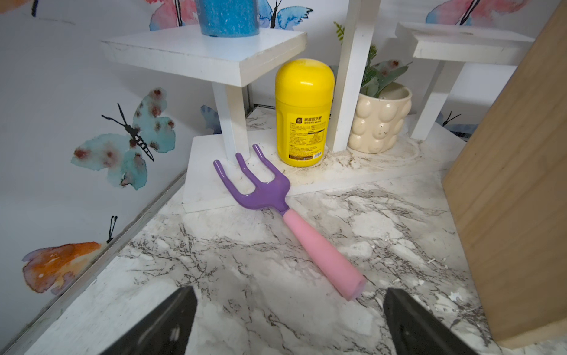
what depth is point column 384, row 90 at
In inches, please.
Around 13.0 inches
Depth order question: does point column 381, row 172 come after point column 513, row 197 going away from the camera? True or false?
True
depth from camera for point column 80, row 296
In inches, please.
Around 7.6 inches
